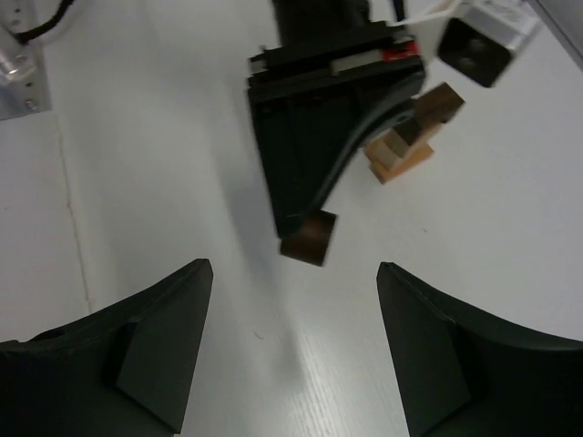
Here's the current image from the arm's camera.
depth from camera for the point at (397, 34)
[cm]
19.1
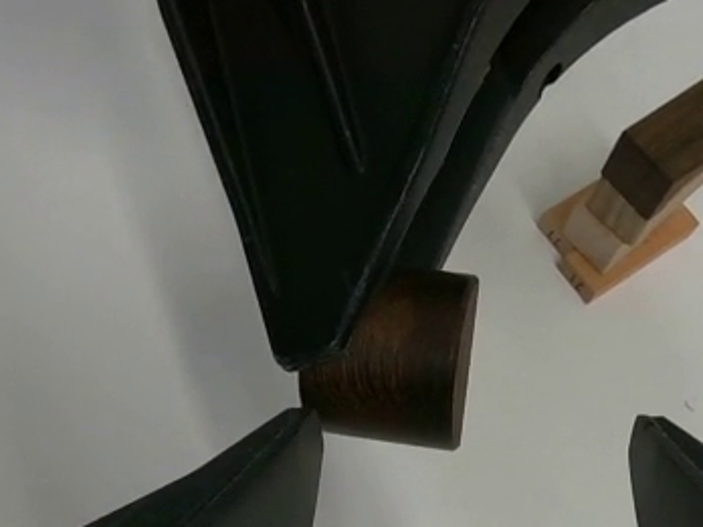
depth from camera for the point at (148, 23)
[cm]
45.3
